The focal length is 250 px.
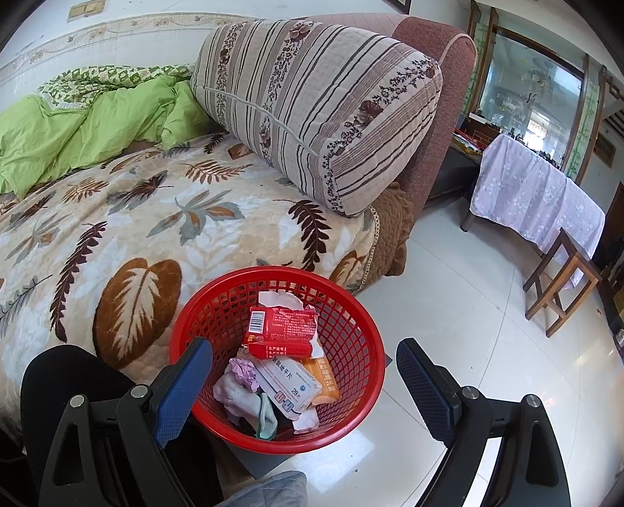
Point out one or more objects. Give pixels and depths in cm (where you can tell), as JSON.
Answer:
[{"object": "red packet", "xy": [282, 332], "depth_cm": 28.9}, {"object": "wooden stool", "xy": [561, 273]}, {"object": "red mesh basket", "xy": [349, 313]}, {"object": "cloth-covered table", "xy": [536, 196]}, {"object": "white medicine box", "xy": [287, 388], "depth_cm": 23.8}, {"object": "orange wrapper", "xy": [323, 380]}]

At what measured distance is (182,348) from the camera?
0.647 ft

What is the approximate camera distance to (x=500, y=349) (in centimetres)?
77.8

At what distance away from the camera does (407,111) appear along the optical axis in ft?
0.968

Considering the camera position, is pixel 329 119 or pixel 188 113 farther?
pixel 188 113

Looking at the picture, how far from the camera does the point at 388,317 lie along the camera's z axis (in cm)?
83.3

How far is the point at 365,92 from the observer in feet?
0.988

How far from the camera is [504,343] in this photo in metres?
0.810

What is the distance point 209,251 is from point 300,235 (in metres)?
0.142

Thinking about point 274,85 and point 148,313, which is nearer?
point 148,313

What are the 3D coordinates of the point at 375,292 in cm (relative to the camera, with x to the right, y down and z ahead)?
(24.1, 14.7, 91.7)

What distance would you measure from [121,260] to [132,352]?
0.123m

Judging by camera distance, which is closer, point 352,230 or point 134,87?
point 352,230

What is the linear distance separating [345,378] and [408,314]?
26.68 inches

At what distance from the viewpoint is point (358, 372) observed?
0.247 metres

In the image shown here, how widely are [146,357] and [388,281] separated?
90.1 centimetres

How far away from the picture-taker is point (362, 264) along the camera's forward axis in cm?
50.3

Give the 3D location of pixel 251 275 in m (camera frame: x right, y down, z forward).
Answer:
(-0.071, 0.026, 0.287)
